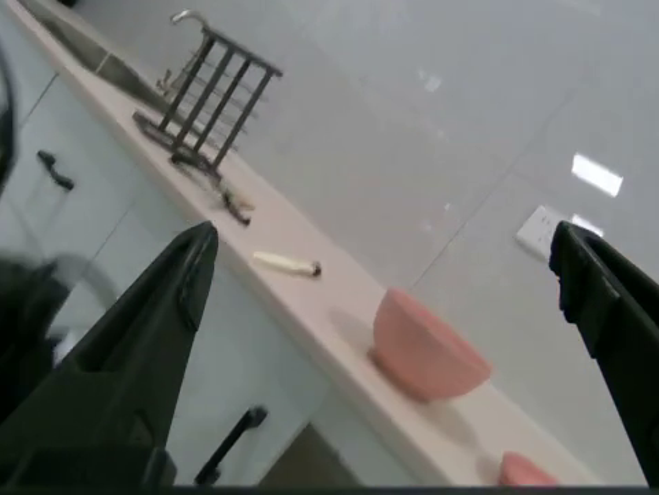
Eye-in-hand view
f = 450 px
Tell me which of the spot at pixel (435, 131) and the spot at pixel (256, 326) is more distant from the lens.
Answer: the spot at pixel (435, 131)
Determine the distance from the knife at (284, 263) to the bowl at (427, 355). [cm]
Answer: 21 centimetres
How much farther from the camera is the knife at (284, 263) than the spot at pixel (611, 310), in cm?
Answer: 46 centimetres
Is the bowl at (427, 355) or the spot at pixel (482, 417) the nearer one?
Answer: the bowl at (427, 355)
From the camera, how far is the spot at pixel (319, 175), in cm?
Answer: 126 centimetres
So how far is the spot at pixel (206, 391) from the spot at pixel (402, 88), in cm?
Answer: 96 centimetres
